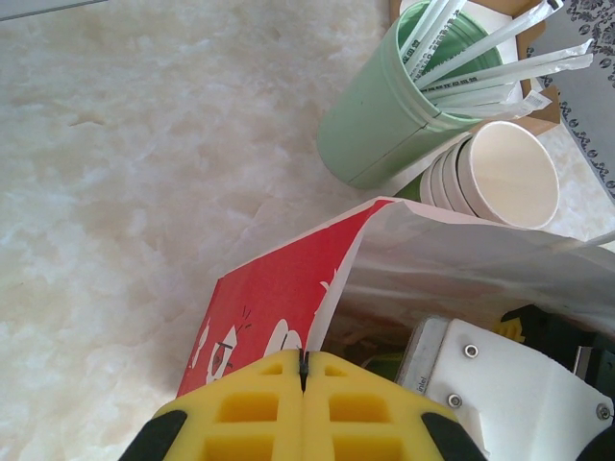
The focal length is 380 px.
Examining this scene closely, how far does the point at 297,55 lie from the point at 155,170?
8.41 inches

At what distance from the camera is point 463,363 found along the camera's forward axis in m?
0.145

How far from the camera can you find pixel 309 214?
39.3cm

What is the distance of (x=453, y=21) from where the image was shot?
30.7cm

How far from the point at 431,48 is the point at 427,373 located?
0.922ft

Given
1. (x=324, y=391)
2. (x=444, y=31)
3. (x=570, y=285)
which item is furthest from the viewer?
(x=444, y=31)

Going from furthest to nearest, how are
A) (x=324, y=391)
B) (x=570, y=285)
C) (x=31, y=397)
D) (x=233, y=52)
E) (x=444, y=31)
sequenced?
1. (x=233, y=52)
2. (x=444, y=31)
3. (x=31, y=397)
4. (x=570, y=285)
5. (x=324, y=391)

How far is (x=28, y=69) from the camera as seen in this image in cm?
33.5

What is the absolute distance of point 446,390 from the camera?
5.59 inches

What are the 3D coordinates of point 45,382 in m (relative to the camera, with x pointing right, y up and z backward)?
(-0.197, -0.115, -0.289)

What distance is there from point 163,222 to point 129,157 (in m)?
0.069

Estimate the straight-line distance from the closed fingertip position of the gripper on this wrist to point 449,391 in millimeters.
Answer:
77

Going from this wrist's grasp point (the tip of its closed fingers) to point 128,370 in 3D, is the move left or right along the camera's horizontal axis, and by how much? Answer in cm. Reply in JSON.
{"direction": "left", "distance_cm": 14.3}

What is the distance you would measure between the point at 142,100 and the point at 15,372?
0.255 metres

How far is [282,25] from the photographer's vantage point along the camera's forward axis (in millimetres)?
437

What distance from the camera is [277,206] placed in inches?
15.11

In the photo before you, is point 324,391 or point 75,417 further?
point 75,417

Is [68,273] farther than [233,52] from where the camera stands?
No

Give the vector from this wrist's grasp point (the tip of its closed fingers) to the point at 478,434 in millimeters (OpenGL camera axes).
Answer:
(63, -38, -41)

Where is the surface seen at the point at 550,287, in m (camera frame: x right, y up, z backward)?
(0.117, -0.025, -0.175)

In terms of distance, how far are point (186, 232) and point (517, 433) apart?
292 millimetres

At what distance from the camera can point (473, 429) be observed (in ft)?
0.446

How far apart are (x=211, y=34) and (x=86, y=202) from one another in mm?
222

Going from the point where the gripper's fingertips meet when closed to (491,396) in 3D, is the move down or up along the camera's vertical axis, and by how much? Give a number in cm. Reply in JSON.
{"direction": "down", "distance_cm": 2.6}

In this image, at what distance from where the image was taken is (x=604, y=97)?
0.577m

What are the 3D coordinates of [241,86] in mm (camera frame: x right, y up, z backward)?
(-63, 156, -401)

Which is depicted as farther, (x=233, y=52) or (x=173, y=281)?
(x=233, y=52)
